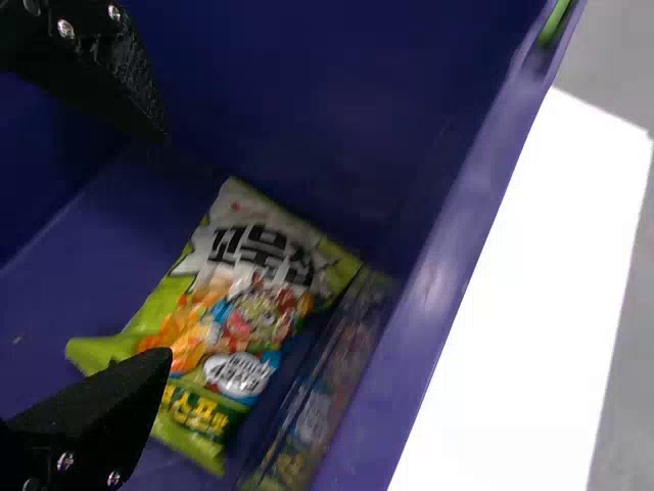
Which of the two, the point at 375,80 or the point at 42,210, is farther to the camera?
the point at 42,210

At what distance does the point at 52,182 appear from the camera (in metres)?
0.393

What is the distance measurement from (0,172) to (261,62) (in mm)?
251

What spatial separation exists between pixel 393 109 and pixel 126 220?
308 mm

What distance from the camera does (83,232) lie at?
16.14 inches

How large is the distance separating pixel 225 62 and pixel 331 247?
7.81 inches

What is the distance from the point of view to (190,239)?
40.2cm

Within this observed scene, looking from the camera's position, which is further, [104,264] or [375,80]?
[104,264]

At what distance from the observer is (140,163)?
1.469 ft

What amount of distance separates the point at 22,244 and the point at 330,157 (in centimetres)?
31.8

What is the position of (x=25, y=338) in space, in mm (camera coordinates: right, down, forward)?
(-281, 87, 365)

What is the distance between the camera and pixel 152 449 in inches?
13.22

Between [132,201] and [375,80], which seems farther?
[132,201]

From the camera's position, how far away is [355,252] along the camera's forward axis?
0.421 m

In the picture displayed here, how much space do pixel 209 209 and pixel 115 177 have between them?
0.383ft

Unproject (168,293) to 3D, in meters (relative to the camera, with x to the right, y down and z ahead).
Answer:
(-0.153, 0.047, 0.376)

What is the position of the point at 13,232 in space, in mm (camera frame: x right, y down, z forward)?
(-303, -10, 381)

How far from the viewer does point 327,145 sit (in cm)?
32.6

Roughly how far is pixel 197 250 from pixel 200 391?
0.133 m

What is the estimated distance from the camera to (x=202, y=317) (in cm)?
34.1

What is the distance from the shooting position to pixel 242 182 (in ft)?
1.431
